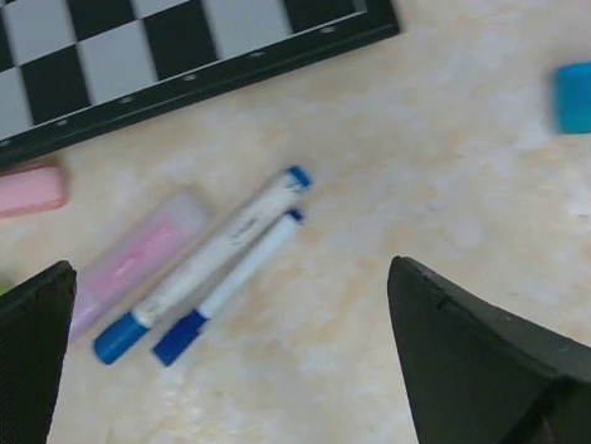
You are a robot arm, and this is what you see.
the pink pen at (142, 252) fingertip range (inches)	5.5
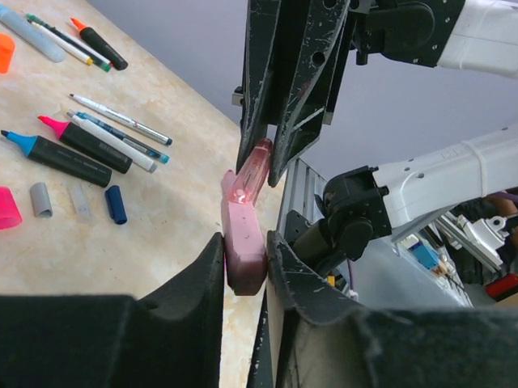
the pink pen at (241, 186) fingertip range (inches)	1.1
